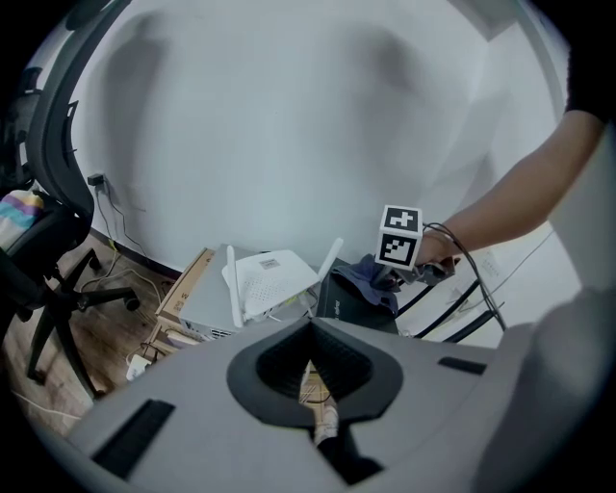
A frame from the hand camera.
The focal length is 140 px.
What is the distance between the camera and the surface at x=228, y=229?
392 millimeters.

What is the distance between the camera and the surface at x=420, y=144?
259 millimeters.

What is the distance between the camera and the surface at x=388, y=224?
211 millimeters.

What is the distance between the camera and the surface at x=300, y=325?
92 millimeters.

What is the distance between the camera and the surface at x=221, y=309?
210 millimeters.

What is the distance between the camera and the surface at x=303, y=114?
238 millimeters.

What's the camera's distance to the surface at x=236, y=168?
298 millimeters.

